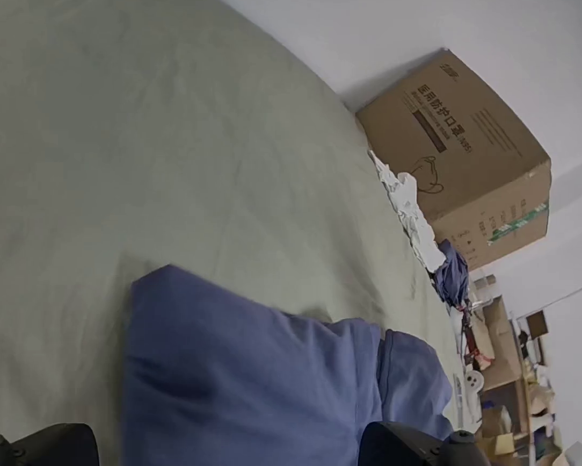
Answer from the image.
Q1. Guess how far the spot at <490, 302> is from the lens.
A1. 167.8 cm

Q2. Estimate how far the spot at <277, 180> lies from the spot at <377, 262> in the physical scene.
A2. 22.8 cm

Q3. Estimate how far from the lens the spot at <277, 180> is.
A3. 33.8 cm

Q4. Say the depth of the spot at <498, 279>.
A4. 169.3 cm

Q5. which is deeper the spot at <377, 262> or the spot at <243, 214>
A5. The spot at <377, 262>

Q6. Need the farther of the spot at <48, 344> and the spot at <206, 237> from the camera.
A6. The spot at <206, 237>

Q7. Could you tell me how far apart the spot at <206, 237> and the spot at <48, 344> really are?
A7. 12.9 cm

